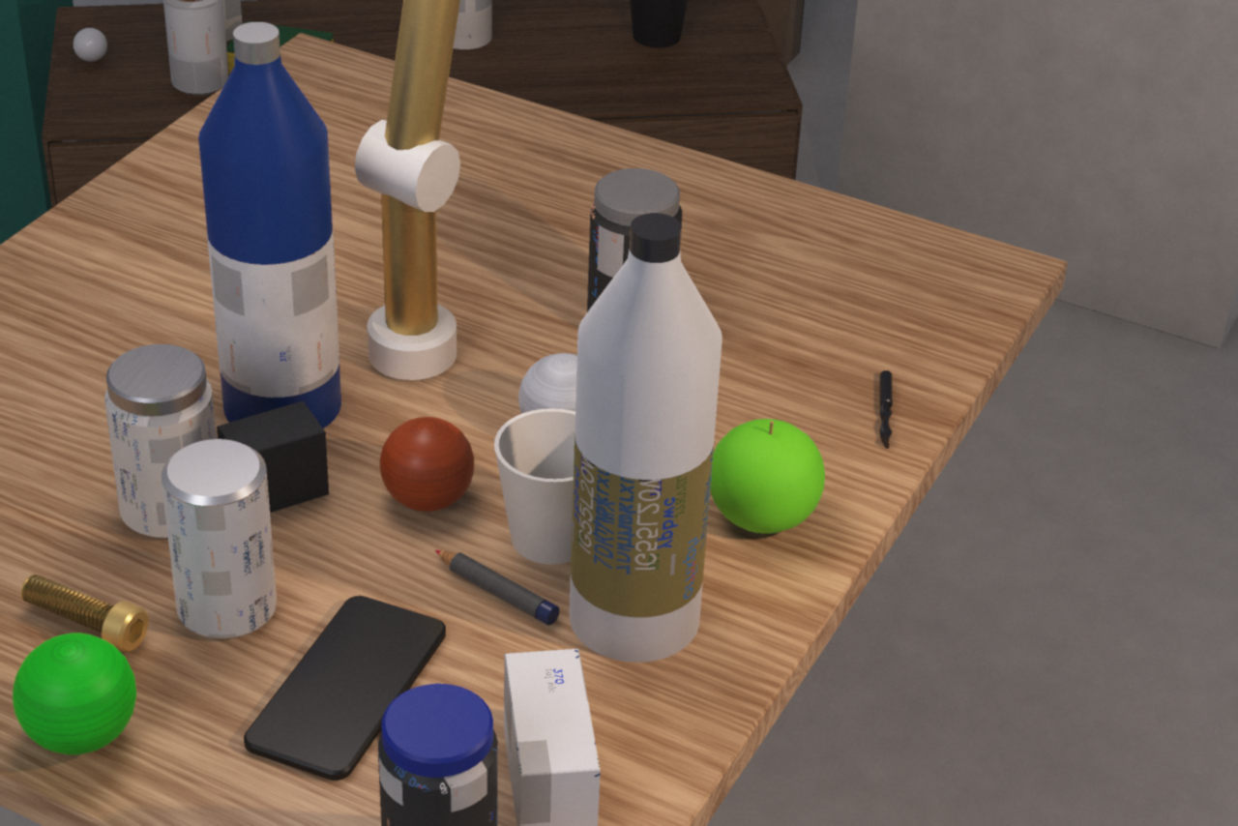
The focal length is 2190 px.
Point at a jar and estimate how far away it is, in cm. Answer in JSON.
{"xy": [438, 759], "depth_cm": 120.4}
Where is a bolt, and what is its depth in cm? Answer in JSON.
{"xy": [89, 611], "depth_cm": 143.0}
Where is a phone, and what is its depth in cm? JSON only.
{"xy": [344, 688], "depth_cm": 140.2}
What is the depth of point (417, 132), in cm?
156.5
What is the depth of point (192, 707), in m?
1.40
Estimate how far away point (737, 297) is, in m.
1.78
